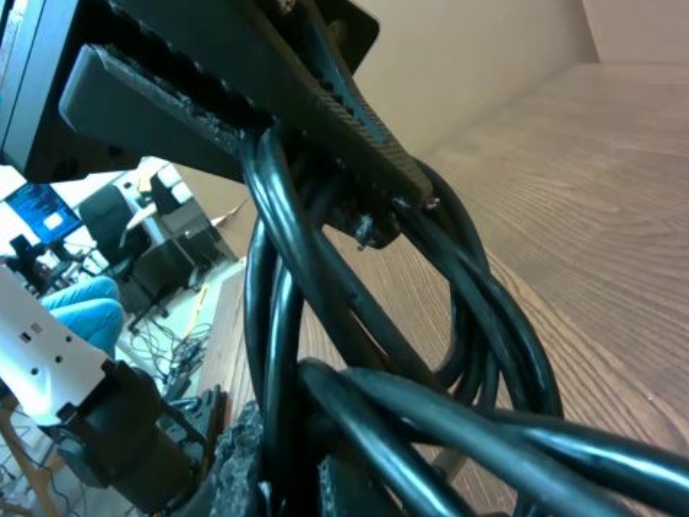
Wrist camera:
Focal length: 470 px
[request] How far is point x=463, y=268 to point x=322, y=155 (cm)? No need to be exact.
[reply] 4 centimeters
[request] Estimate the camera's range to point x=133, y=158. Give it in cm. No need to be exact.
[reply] 13 centimeters
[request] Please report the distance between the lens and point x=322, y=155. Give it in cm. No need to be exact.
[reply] 10 centimeters
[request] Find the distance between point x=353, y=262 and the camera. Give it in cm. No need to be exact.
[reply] 70 centimeters
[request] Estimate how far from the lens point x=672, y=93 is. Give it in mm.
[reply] 630 millimeters
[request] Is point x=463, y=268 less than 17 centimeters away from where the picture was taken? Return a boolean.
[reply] True
